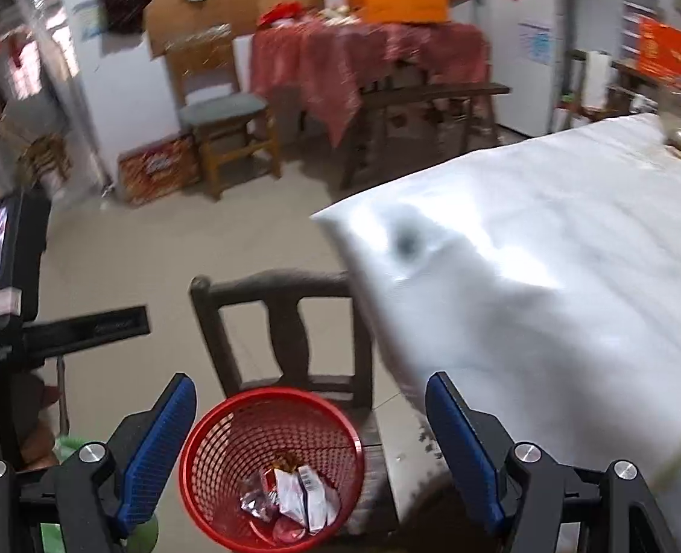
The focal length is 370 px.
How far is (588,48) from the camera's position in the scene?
1.69 m

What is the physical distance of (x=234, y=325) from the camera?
1.10 metres

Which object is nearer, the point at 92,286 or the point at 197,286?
the point at 197,286

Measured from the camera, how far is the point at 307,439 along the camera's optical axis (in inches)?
18.53

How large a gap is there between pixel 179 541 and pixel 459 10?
3.44 meters

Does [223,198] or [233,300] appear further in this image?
[223,198]

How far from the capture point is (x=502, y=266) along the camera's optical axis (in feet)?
0.56

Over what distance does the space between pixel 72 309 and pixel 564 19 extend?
310.1cm

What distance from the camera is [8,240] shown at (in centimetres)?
13.9

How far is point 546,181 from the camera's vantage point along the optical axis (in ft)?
0.79

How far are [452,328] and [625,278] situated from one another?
0.11 meters

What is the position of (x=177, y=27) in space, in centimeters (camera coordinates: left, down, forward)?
(82.4, -131.7, 148.6)

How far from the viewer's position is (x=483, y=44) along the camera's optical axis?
1.51m

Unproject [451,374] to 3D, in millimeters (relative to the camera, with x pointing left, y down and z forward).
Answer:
(-51, 45, 161)

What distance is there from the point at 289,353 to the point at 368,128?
1.23m

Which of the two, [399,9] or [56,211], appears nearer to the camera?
[399,9]

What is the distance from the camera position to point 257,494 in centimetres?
46.0

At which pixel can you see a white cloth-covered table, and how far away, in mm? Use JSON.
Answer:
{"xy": [582, 281], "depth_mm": 158}
